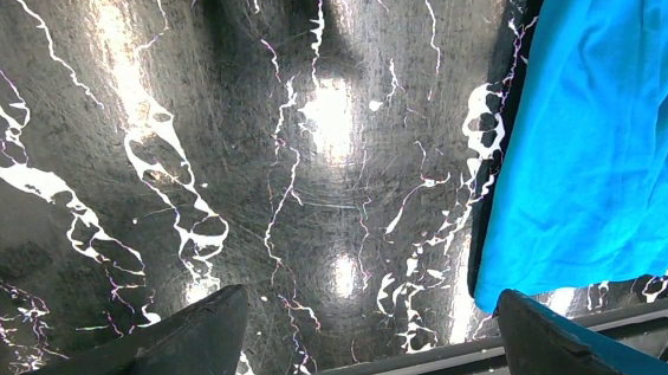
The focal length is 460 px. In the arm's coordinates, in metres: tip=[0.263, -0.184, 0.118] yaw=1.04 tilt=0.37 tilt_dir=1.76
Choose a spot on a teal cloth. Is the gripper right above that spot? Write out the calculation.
Teal cloth: at (636, 112)
Going straight down, the gripper lands at: (316, 154)
Offset right in the image ≈ 0.174 m
Offset up in the image ≈ 0.013 m
Image right, in the arm's axes = (cos(yaw), sin(yaw)) = (cos(1.04), sin(1.04)) = (0.506, 0.862)
Image up, in the arm's axes = (-sin(yaw), cos(yaw)) = (-0.862, 0.506)
Move = offset right × image right + offset up × image up = 0.174 × (0.506, 0.862) + 0.013 × (-0.862, 0.506) = (0.077, 0.157) m
Target = tip + move = (0.263, -0.184) + (0.077, 0.157) = (0.340, -0.027) m
Length of the move = √(0.077² + 0.157²) = 0.175 m
Lined up (within 0.02 m)? 0.175 ≥ 0.02, so no
